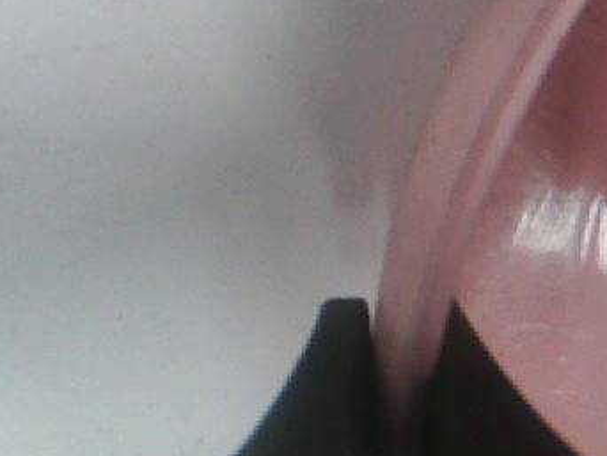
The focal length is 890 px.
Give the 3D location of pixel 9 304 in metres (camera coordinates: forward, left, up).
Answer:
(0.145, 0.045, -0.011)

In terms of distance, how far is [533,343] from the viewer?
0.13 metres

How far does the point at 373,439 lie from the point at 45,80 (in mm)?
73

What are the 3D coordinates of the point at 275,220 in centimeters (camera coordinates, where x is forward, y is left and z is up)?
(14.1, 0.4, 0.1)

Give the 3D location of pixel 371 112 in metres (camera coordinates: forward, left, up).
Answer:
(0.137, -0.011, 0.018)

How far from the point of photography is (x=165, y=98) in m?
0.13

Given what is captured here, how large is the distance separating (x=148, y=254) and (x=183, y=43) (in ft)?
0.11

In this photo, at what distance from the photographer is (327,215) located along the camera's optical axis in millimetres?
142

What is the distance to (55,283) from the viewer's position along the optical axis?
143 mm

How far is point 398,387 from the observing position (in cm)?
9.5

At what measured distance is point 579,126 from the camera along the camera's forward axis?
12.2cm

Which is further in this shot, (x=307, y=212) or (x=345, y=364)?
(x=307, y=212)

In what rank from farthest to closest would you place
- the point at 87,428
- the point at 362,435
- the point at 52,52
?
1. the point at 87,428
2. the point at 52,52
3. the point at 362,435

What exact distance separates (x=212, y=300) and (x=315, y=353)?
4.7 cm

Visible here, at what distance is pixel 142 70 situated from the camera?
13.1 centimetres

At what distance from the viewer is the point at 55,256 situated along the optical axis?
14.2 centimetres

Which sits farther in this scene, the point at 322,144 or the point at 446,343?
the point at 322,144

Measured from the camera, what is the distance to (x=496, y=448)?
0.08 m

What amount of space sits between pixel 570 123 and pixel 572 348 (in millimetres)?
36

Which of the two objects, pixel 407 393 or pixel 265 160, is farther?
pixel 265 160

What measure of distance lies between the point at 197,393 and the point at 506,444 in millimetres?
76

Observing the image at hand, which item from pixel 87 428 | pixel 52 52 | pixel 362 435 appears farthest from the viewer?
pixel 87 428
